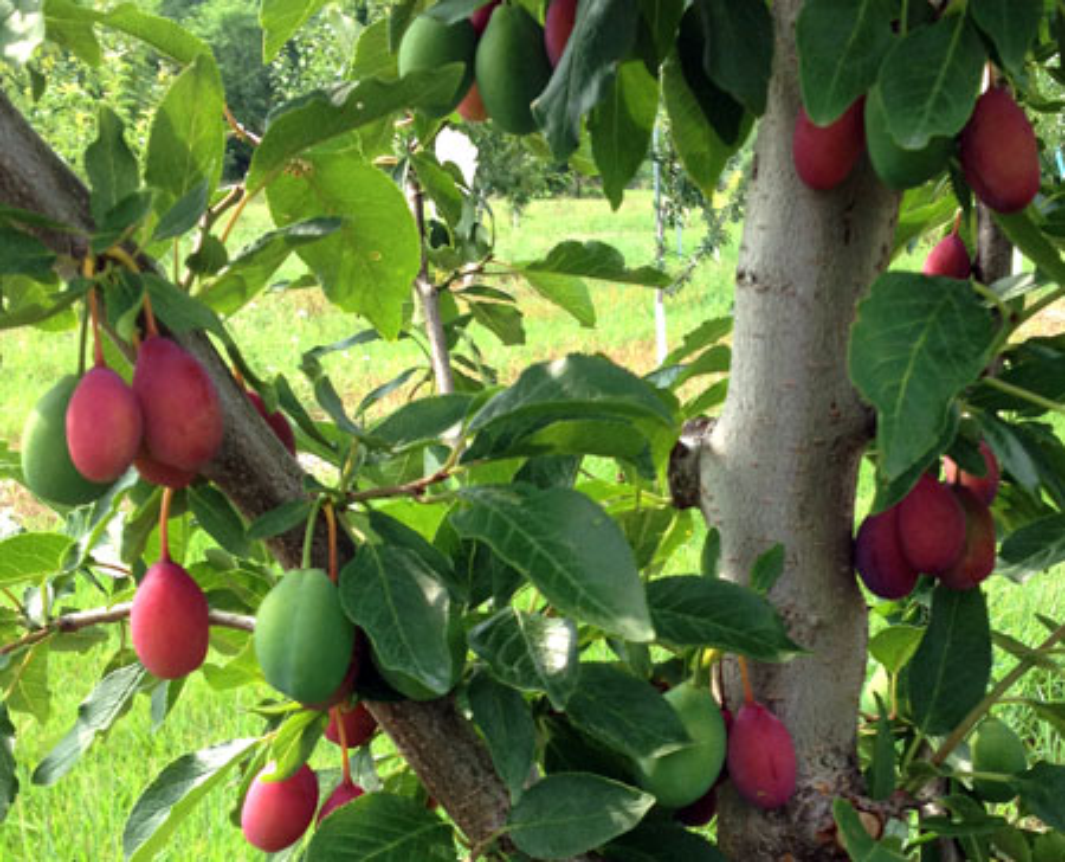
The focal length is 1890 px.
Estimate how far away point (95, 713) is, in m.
0.804
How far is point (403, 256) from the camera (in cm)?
76.4
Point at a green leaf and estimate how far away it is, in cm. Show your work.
Pixel: (341, 117)
Endpoints: (252, 157), (460, 67)
Span in the image = sqrt((460 - 252)**2 + (157 - 67)**2) = 227 px
Physical span ~ 7.8 cm
Distance from the camera = focal length * physical span / span in the image = 1890 * 7.8 / 227 = 64.9 cm
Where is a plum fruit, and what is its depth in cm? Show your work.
Pixel: (176, 406)
Endpoints: (155, 337), (195, 472)
Span in the image = sqrt((195 - 155)**2 + (472 - 337)**2) = 141 px
Physical span ~ 4.5 cm
Distance from the camera = focal length * physical span / span in the image = 1890 * 4.5 / 141 = 60.3 cm
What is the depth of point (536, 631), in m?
0.675
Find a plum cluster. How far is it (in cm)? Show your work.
Pixel: (905, 169)
Endpoints: (794, 145), (1037, 155)
Span in the image = sqrt((1037 - 794)**2 + (155 - 145)**2) = 243 px
Physical span ~ 8.5 cm
Distance from the camera = focal length * physical span / span in the image = 1890 * 8.5 / 243 = 66.1 cm
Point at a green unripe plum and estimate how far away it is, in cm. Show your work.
Pixel: (304, 638)
Endpoints: (299, 571), (308, 702)
Span in the image = sqrt((308 - 299)**2 + (702 - 571)**2) = 131 px
Physical span ~ 4.4 cm
Distance from the camera = focal length * physical span / span in the image = 1890 * 4.4 / 131 = 63.5 cm
